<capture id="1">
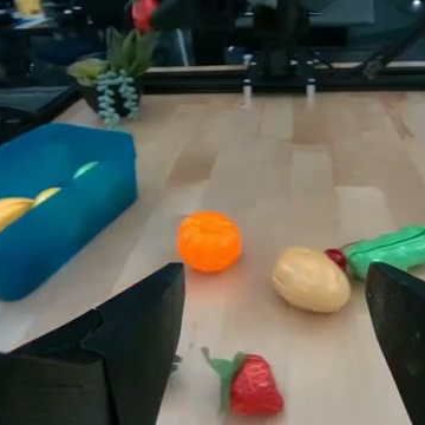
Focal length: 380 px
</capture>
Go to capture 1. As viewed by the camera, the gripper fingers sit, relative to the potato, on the left.
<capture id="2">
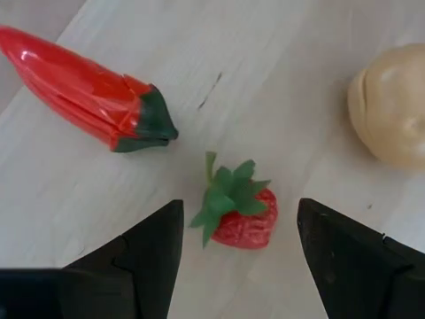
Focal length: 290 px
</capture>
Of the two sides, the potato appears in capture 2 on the right.
